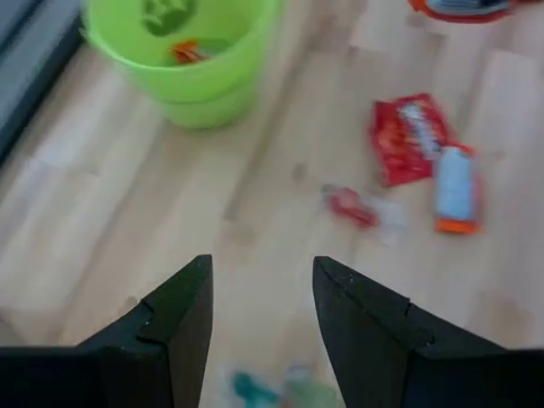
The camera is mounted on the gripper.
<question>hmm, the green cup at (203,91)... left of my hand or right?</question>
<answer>left</answer>
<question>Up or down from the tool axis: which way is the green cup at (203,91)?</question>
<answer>You'd move up.</answer>
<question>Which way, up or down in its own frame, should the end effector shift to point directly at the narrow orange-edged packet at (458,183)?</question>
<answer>It's down in the gripper's frame.</answer>
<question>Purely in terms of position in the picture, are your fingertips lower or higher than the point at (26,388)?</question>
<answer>The fingertips are higher in the picture.</answer>
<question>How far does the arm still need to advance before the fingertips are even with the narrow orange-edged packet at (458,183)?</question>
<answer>Close to 20.0cm.</answer>
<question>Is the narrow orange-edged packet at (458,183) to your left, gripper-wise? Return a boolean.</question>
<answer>false</answer>
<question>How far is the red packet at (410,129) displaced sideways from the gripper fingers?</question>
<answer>Roughly 15.5cm right.</answer>
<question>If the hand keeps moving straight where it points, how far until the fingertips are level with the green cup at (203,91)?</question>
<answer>19.3cm along the approach axis.</answer>
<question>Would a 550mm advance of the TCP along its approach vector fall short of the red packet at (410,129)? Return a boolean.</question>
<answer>false</answer>
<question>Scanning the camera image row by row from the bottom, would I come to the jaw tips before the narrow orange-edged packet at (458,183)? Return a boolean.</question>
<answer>True.</answer>
